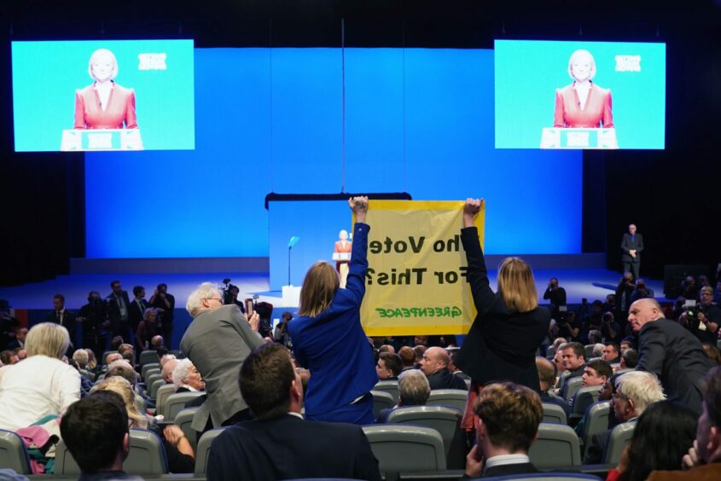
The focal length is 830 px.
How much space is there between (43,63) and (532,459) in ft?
37.9

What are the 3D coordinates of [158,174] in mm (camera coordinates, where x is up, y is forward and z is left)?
(1495, 18859, 4573)

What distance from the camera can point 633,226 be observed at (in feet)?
48.1

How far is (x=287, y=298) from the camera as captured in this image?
13.6 metres

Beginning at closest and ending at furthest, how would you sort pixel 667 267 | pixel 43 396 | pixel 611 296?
pixel 43 396, pixel 611 296, pixel 667 267

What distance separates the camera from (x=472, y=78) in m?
18.5

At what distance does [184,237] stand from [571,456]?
16.5 meters

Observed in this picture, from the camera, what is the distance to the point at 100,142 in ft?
42.3

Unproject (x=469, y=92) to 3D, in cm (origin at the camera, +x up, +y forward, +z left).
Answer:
(329, 1856, -243)

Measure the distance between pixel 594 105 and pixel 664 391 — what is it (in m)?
9.89

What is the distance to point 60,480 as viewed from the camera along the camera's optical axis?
3.02m

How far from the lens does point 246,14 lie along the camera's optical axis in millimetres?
13008

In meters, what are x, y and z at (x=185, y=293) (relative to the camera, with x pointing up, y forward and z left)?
(-0.95, 14.88, 3.12)

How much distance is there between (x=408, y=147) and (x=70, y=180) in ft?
25.0

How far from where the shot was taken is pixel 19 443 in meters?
3.26

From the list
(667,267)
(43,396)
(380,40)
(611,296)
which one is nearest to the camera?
(43,396)

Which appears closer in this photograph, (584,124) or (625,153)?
(584,124)

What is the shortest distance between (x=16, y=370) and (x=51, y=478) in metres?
0.97

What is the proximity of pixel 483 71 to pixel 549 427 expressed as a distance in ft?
52.5

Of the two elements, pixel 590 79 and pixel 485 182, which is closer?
pixel 590 79

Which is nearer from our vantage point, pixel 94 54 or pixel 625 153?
pixel 94 54

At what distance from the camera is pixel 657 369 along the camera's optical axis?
13.3 feet

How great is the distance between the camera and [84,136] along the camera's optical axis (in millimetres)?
12852
